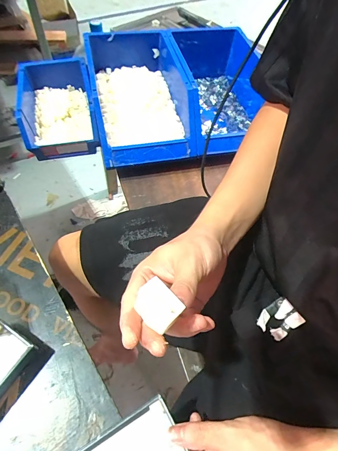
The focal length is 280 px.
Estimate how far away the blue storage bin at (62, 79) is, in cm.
65.0
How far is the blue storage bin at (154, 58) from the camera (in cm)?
67.6
